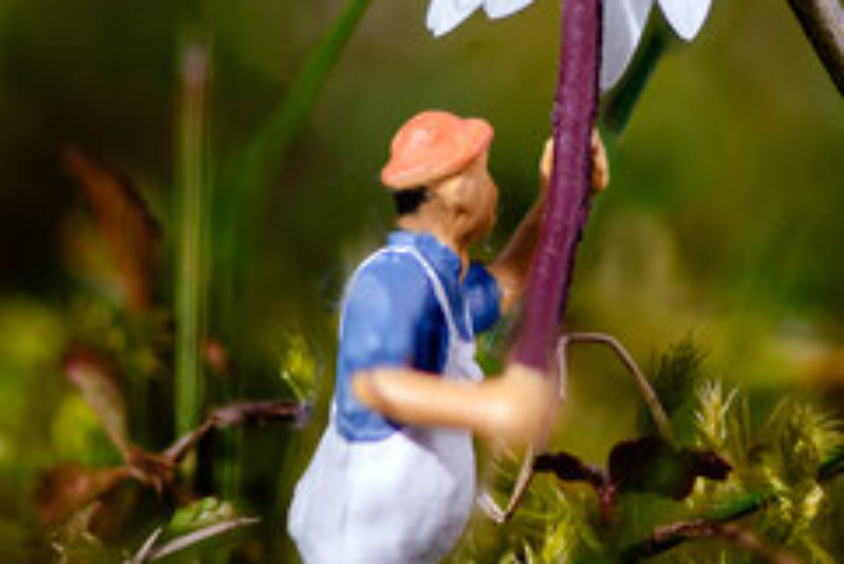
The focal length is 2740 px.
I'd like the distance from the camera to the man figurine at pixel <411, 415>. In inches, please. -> 3.0 in
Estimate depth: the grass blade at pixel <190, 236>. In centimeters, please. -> 10.2 cm
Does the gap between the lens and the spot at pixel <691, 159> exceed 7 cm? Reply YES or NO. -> YES
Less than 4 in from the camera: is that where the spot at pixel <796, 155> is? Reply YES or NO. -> NO
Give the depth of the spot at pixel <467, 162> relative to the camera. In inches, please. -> 3.2 in
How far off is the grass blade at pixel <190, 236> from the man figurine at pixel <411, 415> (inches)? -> 1.1 in
